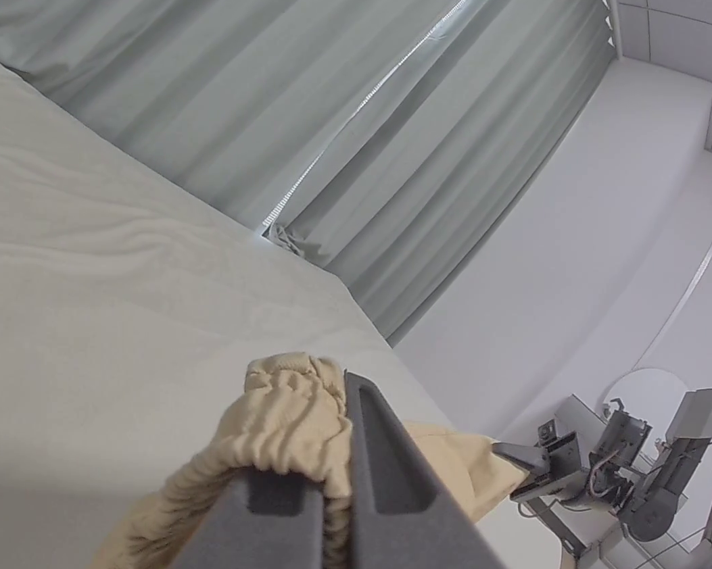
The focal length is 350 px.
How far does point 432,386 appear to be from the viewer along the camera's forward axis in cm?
226.7

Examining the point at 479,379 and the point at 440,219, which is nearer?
the point at 440,219

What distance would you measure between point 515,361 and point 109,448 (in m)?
2.194

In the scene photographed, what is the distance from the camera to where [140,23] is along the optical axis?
0.706m

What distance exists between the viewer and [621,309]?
188.6 cm

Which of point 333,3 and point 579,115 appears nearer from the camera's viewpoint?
point 333,3

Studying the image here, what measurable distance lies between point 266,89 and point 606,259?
2.094 meters

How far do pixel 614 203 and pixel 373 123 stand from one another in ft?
5.554

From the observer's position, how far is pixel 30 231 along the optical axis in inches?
15.45

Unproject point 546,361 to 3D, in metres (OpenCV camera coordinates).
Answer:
(1.152, 0.510, 2.044)

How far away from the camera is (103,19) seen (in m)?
0.618

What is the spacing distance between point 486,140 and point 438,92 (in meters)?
0.561

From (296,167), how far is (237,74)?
43.0 centimetres

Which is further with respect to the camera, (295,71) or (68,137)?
(295,71)

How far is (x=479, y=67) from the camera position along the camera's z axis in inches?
53.32

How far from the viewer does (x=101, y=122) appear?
0.818 metres

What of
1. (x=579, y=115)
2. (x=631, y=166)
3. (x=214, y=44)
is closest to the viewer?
(x=214, y=44)

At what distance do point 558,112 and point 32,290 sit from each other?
102.54 inches

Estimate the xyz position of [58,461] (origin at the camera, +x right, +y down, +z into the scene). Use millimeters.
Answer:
(-268, 185, 255)

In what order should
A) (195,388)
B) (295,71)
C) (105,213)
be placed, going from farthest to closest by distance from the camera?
(295,71) > (105,213) > (195,388)

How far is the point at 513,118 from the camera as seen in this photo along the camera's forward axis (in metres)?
1.711

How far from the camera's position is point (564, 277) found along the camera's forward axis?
201.1 centimetres

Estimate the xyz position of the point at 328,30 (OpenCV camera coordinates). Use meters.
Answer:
(-0.084, -0.852, 0.976)
